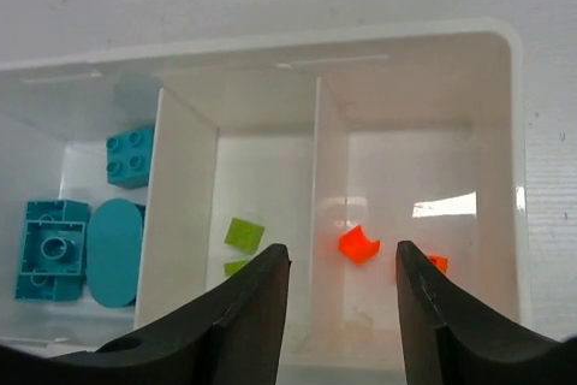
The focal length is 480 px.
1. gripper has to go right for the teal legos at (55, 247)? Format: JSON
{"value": false}
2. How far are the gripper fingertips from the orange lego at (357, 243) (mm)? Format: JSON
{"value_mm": 119}
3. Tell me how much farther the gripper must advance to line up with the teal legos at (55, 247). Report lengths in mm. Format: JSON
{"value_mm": 74}
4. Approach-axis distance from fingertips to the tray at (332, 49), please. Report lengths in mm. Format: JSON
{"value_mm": 97}
